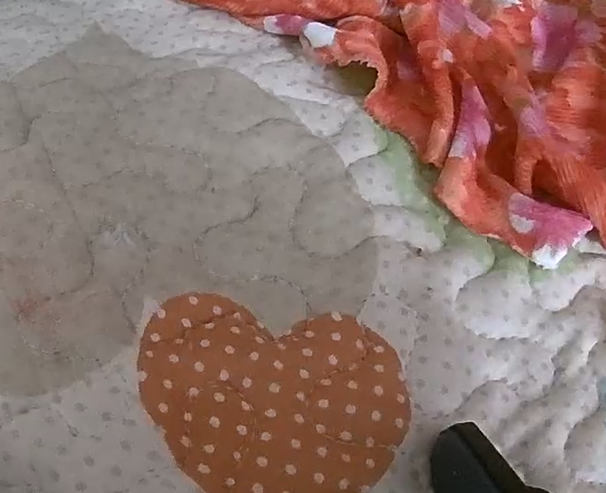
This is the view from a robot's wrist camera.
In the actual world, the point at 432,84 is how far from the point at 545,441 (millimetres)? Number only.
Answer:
101
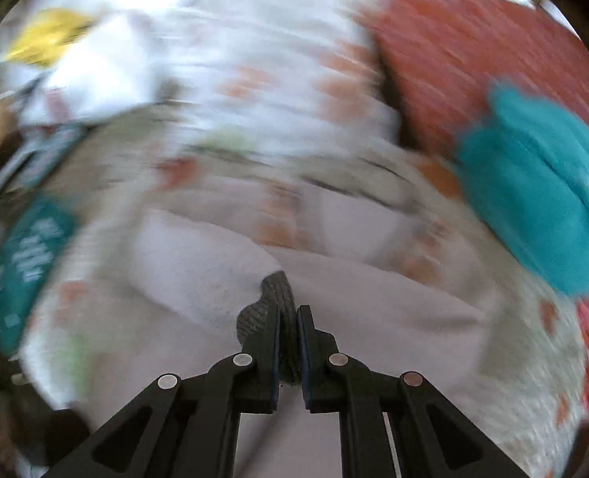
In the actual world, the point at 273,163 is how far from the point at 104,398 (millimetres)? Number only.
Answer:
424
